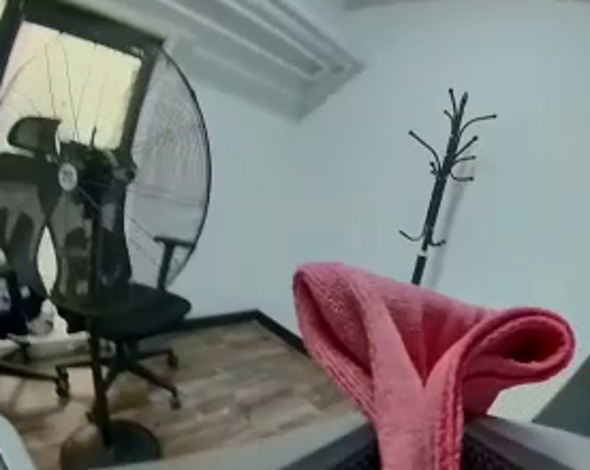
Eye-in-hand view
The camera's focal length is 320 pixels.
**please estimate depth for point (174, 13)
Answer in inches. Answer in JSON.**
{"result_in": 72.7}

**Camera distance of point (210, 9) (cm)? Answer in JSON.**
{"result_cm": 185.6}

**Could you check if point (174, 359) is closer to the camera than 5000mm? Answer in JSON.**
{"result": true}

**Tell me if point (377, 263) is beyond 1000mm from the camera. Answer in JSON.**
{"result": true}

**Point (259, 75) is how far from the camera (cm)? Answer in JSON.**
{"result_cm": 230.7}

